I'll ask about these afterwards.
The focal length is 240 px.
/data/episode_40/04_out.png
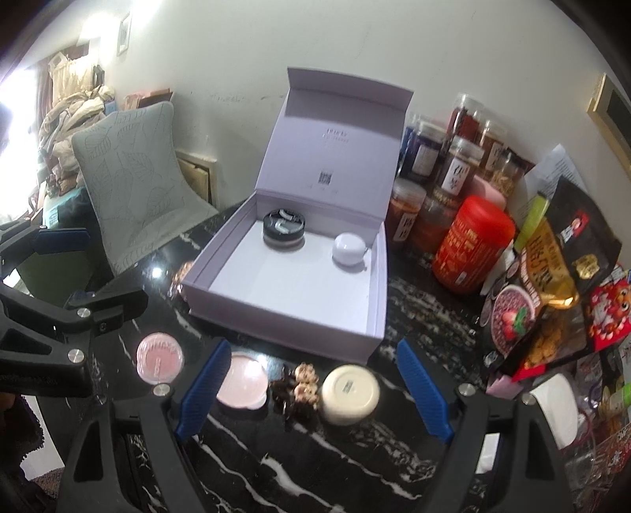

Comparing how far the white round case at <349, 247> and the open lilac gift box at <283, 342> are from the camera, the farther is the white round case.
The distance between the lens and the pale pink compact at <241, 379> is 21.1 cm.
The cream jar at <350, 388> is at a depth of 19.4 cm.
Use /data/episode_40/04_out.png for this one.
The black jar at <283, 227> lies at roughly 36.1 cm from the camera.
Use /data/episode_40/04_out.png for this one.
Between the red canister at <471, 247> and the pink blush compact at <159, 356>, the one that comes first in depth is the pink blush compact.
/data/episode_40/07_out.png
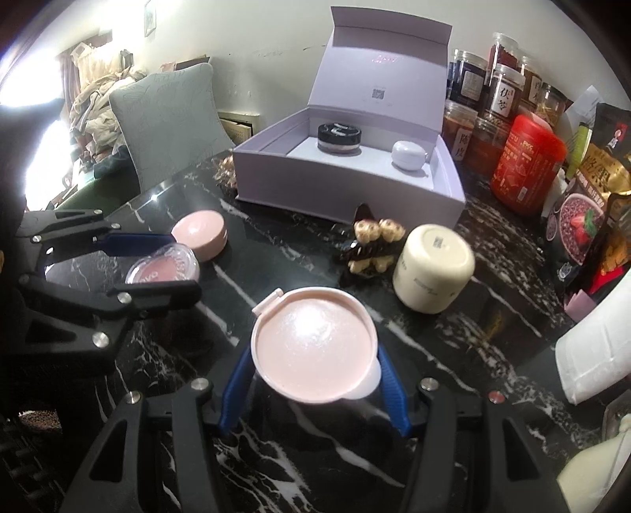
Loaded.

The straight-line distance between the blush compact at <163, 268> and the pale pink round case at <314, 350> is 10.7 cm.
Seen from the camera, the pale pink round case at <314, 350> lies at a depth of 10.5 cm.
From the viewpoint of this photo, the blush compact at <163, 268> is 13.3 cm away.
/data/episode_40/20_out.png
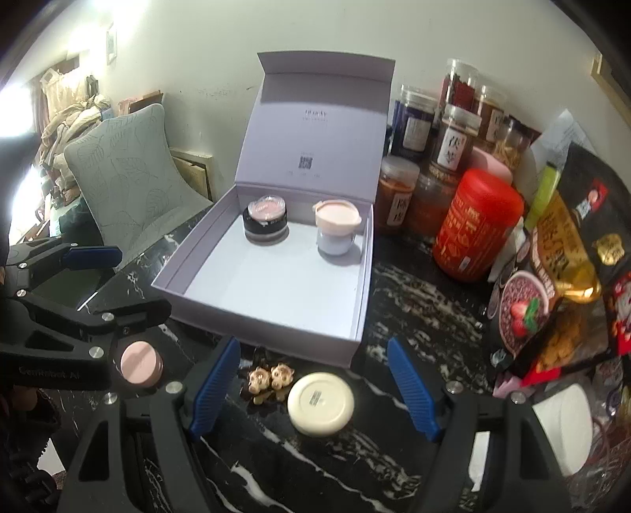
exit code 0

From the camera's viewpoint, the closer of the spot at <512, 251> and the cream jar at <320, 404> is the cream jar at <320, 404>.
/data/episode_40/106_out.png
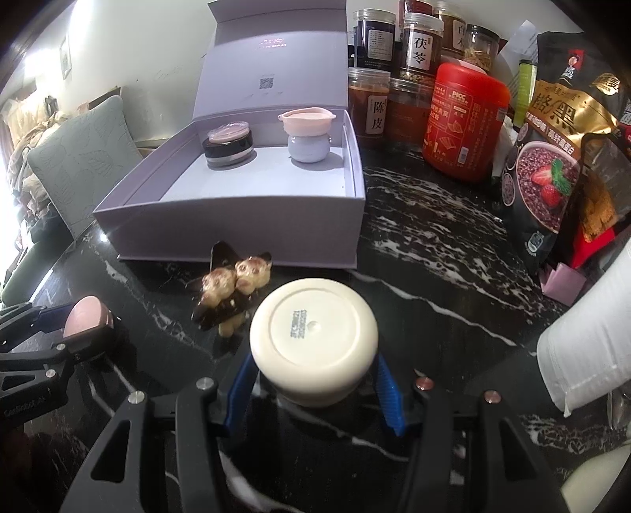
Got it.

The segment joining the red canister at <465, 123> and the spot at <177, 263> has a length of 33.4 cm.
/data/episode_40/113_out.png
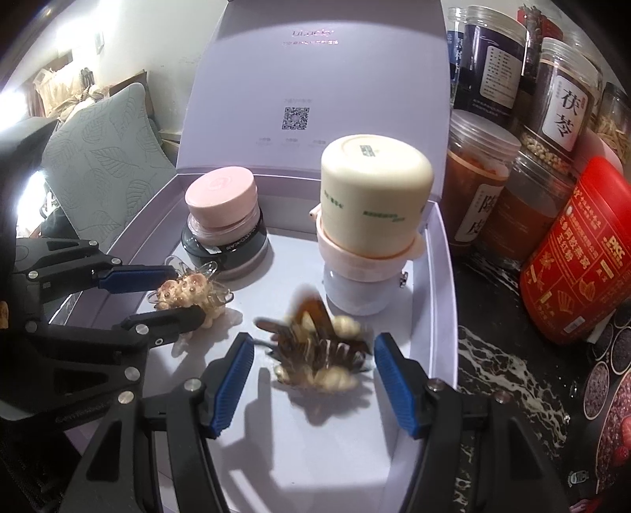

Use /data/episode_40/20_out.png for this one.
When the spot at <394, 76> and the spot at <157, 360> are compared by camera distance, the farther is the spot at <394, 76>.
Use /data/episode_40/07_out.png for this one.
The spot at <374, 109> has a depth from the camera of 31.2 cm.
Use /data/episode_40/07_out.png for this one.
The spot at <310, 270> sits 19.0 cm from the camera.
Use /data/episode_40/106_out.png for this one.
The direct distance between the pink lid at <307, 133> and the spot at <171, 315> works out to 22.0 cm.
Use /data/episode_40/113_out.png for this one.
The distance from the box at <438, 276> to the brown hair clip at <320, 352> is 7.7 cm.
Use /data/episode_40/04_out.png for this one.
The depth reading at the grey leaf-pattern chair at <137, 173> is 64.3 cm.
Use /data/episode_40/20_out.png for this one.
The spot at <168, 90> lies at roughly 69.1 cm from the camera.
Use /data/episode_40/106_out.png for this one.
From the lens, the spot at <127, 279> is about 16.7 cm away.
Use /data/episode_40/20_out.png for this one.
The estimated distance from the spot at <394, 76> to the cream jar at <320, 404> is 51.9 cm.
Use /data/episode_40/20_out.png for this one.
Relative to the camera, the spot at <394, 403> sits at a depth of 20.9 cm.
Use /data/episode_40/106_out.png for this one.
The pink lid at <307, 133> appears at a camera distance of 23.0 cm.
